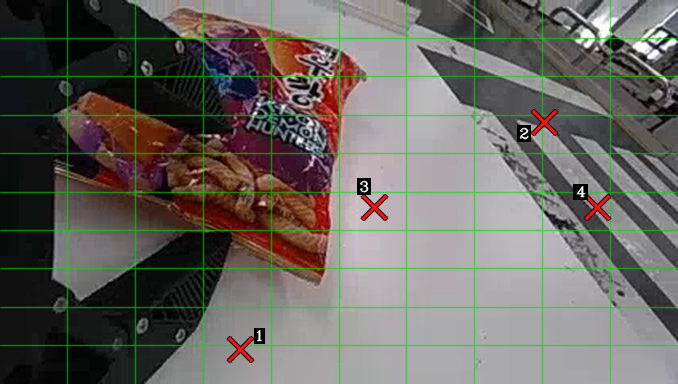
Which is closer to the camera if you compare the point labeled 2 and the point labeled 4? The nearer one is the point labeled 4.
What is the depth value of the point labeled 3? 27.5 centimeters.
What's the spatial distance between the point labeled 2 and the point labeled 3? That's roughly 376.0 centimeters.
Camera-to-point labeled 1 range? Its depth is about 16.4 centimeters.
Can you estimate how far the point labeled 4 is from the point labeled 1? About 311.2 centimeters, straight-line.
